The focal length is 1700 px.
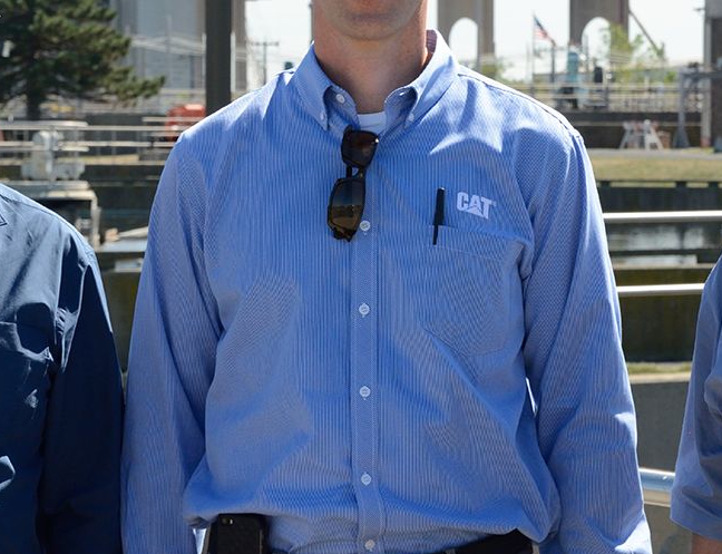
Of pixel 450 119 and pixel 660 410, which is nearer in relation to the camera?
pixel 450 119

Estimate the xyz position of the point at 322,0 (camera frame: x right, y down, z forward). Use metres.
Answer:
(-0.07, -0.50, 3.04)

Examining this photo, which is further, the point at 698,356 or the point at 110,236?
the point at 110,236

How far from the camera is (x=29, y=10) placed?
5372 centimetres

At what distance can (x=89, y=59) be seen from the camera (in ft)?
179

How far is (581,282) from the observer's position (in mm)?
2983

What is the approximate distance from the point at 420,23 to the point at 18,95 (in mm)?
53020

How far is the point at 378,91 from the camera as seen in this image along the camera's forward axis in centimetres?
307

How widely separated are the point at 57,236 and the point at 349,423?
29.0 inches

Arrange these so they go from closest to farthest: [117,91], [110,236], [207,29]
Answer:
[207,29] < [110,236] < [117,91]

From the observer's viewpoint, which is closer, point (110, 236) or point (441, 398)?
point (441, 398)

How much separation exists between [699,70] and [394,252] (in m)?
60.4

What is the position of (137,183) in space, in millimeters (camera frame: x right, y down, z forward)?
(-3197, -1341, 24394)

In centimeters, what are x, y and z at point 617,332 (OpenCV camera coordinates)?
(46, 10, 304)

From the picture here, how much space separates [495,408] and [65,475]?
0.83 m

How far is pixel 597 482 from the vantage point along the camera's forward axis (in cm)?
298

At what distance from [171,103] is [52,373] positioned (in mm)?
70319

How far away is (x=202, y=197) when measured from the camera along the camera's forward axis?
10.1 ft

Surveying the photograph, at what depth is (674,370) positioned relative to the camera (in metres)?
9.58

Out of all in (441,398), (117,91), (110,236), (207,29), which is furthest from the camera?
(117,91)

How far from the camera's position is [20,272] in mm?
3155

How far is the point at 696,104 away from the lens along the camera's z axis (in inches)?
2509

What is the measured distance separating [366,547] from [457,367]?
0.34 meters
